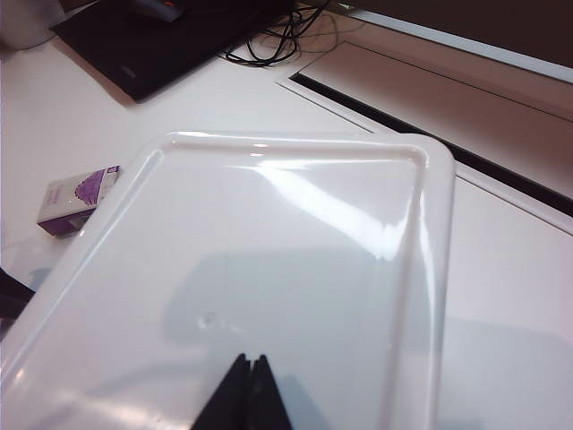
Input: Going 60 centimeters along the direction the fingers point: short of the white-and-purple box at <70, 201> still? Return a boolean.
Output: false
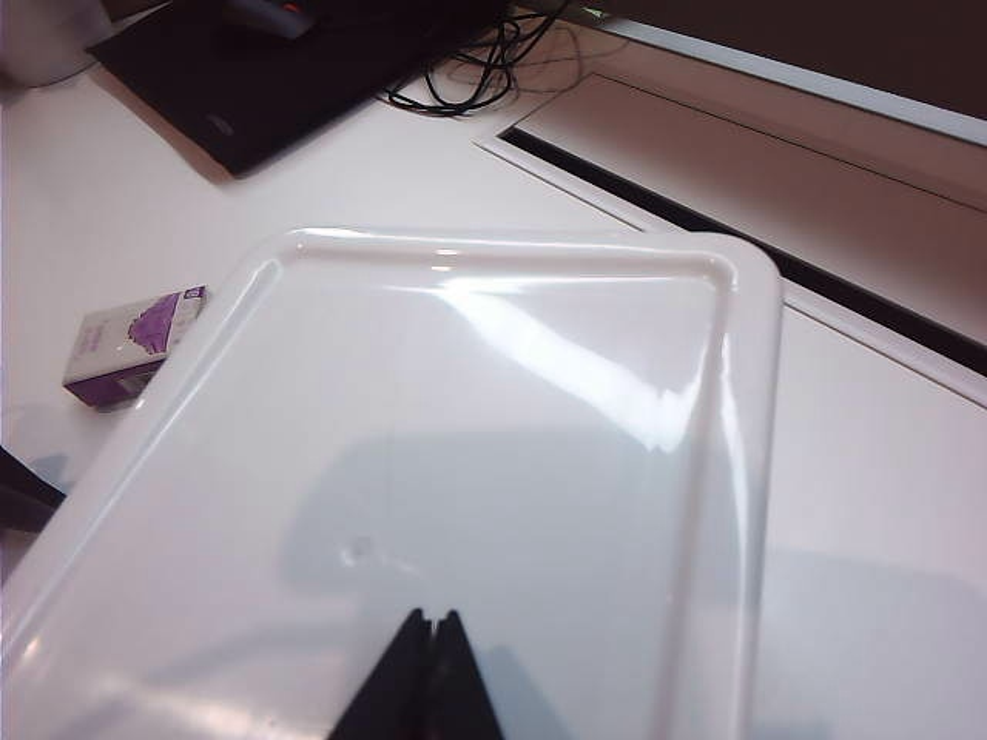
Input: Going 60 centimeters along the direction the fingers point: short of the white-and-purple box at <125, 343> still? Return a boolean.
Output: false
